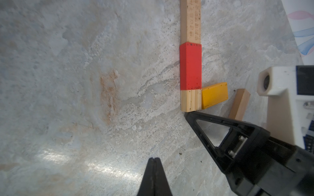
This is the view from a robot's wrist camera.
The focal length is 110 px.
Q: Pick the farther one: the yellow block at (214, 95) or the long natural wood bar at (190, 20).
A: yellow block
Q: Please tell me the depth of the short natural wood block at (190, 100) as seen from the camera. (in inches) Just the number.
A: 6.2
Q: Tell me if the short natural wood block at (190, 100) would slide into a 0.6 in opening without touching the sides.
A: no
Q: The red block at (190, 66) is how far from the camera in inches? Just the number.
A: 6.0
